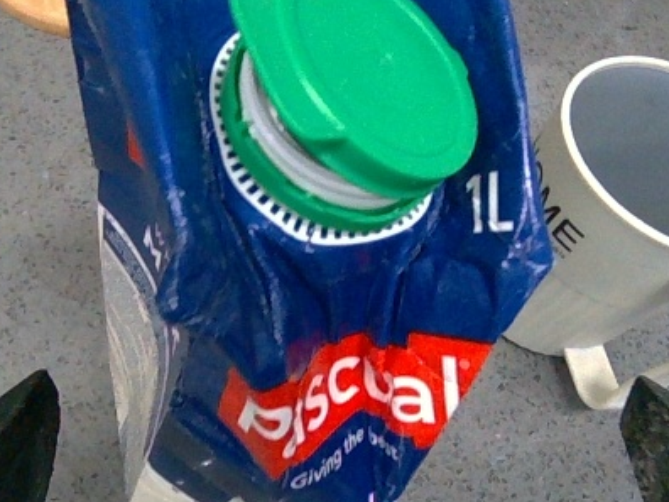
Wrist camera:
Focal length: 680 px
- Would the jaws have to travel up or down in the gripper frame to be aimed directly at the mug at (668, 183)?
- down
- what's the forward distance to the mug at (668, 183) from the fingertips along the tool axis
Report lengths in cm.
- 17.0 cm
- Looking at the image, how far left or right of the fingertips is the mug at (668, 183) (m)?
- 0.148 m right
